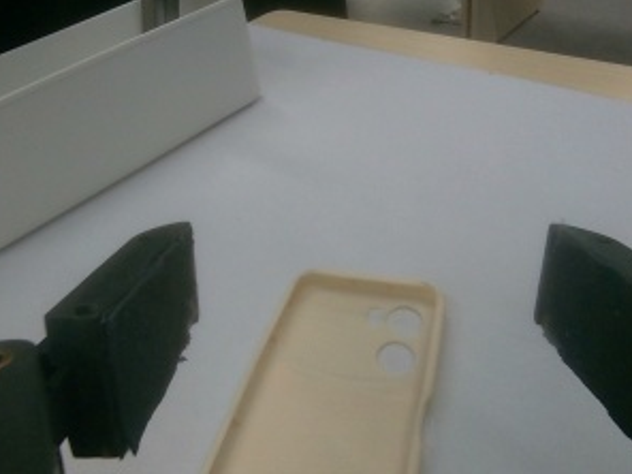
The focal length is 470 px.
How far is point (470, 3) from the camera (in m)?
1.714
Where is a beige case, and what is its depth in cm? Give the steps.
Pixel: (332, 404)
Opposite edges: (252, 371), (431, 389)
Size in pixels = sqrt((431 - 252)^2 + (389 - 371)^2) = 180 px
Real size: about 8.3 cm
Distance = focal length * real size / size in pixels = 470 * 8.3 / 180 = 21.7 cm
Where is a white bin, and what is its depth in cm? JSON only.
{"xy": [16, 135], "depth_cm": 29.9}
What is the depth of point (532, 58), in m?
0.446
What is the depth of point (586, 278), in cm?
8.3
